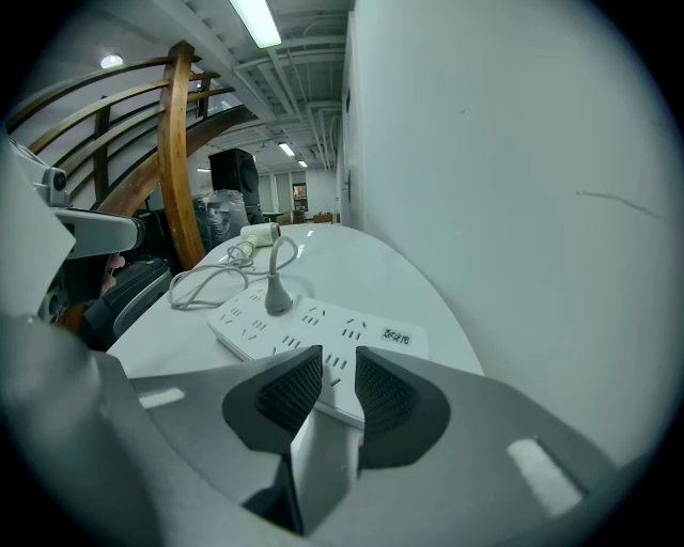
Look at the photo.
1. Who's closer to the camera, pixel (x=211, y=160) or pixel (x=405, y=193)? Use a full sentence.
Between pixel (x=211, y=160) and pixel (x=405, y=193), the one more in the foreground is pixel (x=405, y=193).
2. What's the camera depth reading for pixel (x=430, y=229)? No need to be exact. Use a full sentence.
In this image, the depth of pixel (x=430, y=229) is roughly 25 centimetres.
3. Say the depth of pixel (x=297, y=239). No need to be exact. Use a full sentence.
From where the picture was taken, pixel (x=297, y=239) is about 54 centimetres away.
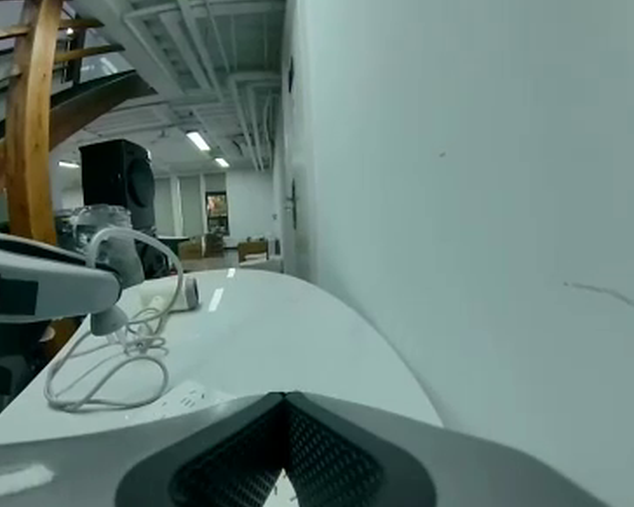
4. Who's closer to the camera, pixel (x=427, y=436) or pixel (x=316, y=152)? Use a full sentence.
Between pixel (x=427, y=436) and pixel (x=316, y=152), the one more in the foreground is pixel (x=427, y=436).
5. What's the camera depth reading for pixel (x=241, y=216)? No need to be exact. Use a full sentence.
In this image, the depth of pixel (x=241, y=216) is roughly 405 centimetres.
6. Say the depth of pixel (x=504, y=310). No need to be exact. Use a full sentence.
From where the picture was taken, pixel (x=504, y=310) is about 18 centimetres away.
